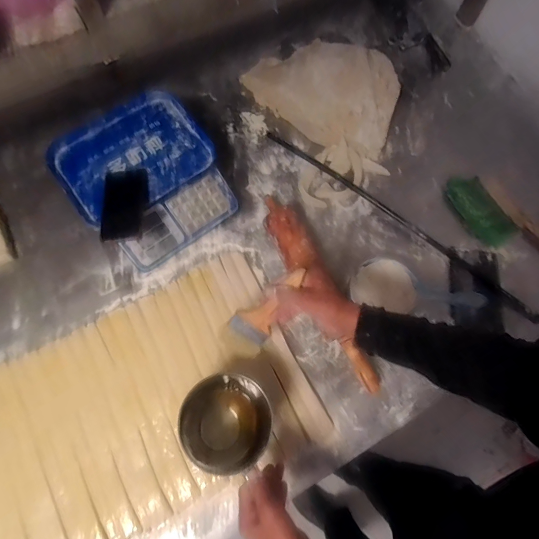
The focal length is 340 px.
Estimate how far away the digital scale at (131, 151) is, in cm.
76.2
